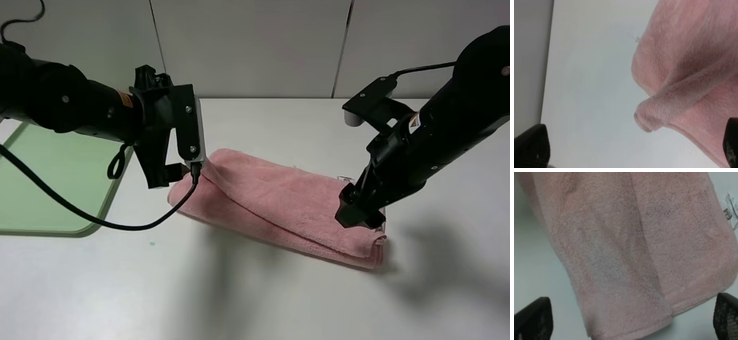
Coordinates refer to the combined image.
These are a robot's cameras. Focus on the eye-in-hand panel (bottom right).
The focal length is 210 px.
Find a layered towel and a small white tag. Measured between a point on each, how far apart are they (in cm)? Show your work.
Layered towel: pixel (636, 249), depth ≈ 19.6 cm
Small white tag: pixel (731, 211), depth ≈ 21.0 cm
Offset across the image ≈ 10.1 cm
Depth offset = 21.0 − 19.6 = 1.4 cm
Distance = √(offset across the image² + depth offset²) = √(10.1² + 1.4²) = 10.2 cm
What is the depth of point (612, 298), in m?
0.183
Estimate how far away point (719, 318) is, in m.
0.116
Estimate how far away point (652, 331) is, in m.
0.181
